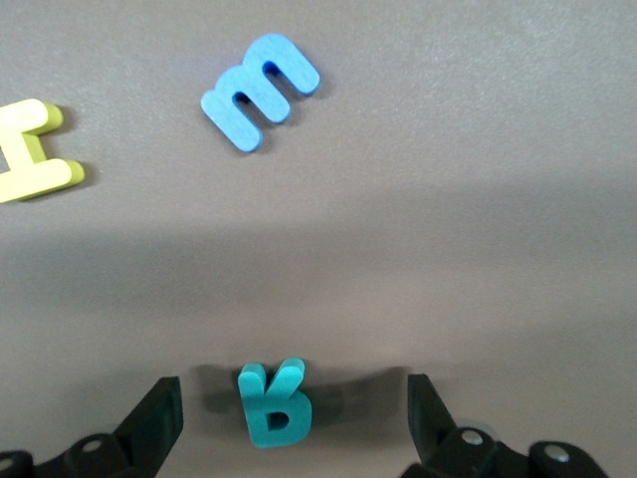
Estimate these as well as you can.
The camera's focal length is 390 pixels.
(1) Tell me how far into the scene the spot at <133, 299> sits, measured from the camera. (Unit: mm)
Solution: 148 mm
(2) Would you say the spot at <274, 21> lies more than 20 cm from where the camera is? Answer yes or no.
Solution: no
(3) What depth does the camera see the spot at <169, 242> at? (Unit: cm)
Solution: 14.3 cm
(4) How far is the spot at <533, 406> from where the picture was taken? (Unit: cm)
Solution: 15.3 cm
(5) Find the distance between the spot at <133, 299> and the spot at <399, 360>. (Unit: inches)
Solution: 4.2 in
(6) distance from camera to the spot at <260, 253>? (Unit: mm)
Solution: 144 mm
